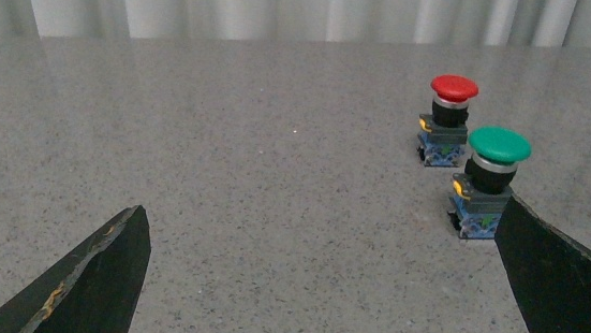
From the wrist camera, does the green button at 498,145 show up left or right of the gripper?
Hmm, right.
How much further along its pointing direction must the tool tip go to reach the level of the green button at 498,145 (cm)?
15.7 cm forward.
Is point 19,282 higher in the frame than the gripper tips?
No.
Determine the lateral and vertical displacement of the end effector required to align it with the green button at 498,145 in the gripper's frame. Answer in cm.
Go 13.5 cm right and 8.1 cm down.
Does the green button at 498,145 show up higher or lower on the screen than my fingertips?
In the photo, the green button at 498,145 appears higher than the fingertips.
